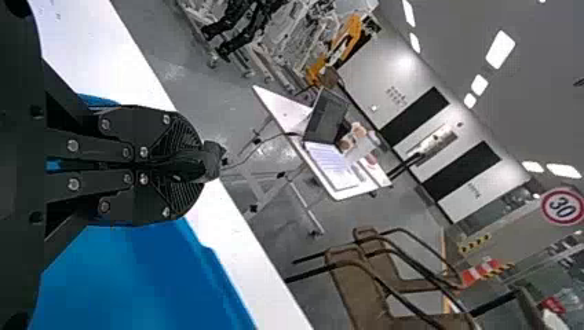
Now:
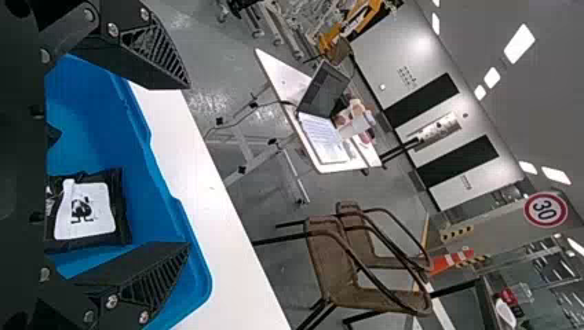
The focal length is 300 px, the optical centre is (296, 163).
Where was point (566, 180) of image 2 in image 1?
[576, 174]
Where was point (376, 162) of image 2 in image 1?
[386, 182]
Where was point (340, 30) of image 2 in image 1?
[326, 61]
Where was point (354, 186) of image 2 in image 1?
[365, 209]
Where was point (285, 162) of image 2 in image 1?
[294, 195]
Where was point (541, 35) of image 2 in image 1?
[520, 37]
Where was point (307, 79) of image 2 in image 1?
[306, 109]
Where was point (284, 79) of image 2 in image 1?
[285, 111]
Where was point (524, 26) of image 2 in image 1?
[501, 32]
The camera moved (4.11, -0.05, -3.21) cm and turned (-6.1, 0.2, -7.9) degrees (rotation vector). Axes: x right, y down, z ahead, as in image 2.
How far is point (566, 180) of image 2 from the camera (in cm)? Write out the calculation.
Match in image 1: (576, 174)
Lens distortion: small
Without the rotation = (576, 174) rotated by (6.1, -0.2, 7.9) degrees = (571, 180)
Parallax in x = 571 - 566 = 5 px, too small to triangulate
Depth by eye ~ 548.7 cm
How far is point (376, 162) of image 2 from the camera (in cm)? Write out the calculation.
Match in image 1: (386, 182)
Lens distortion: small
Without the rotation = (386, 182) rotated by (6.1, -0.2, 7.9) degrees = (383, 162)
Parallax in x = 383 - 376 = 7 px, too small to triangulate
Depth by eye ~ 203.1 cm
